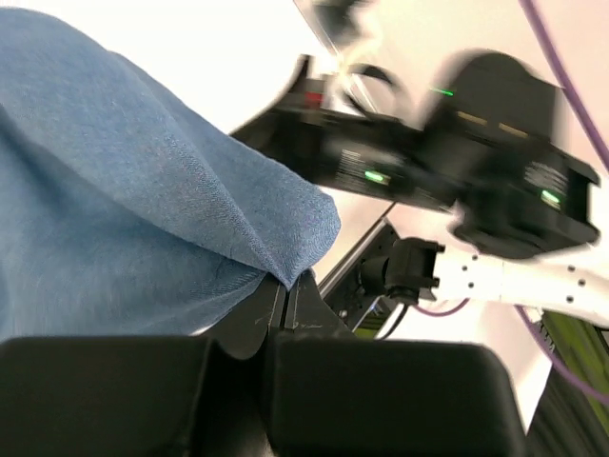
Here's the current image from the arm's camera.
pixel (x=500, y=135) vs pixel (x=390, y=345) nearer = Pixel (x=390, y=345).
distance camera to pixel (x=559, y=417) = 2426 millimetres.
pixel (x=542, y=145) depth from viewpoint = 199 millimetres.
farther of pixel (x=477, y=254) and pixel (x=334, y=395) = Pixel (x=477, y=254).
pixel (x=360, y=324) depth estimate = 598 millimetres.
